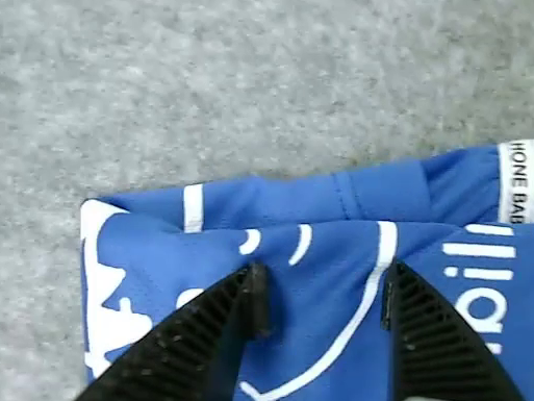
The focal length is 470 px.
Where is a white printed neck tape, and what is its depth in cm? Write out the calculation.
Pixel: (519, 178)
Edges: (520, 140), (520, 222)
Apparent span = 222 − 140 = 82 px
Real span ≈ 2.3 cm
Depth = focal length × real span / apparent span = 470 × 2.3 / 82 = 13.2 cm
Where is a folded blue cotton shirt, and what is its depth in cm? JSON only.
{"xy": [462, 298], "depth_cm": 12.8}
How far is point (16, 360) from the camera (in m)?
0.135
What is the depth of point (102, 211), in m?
0.130
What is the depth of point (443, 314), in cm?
10.5
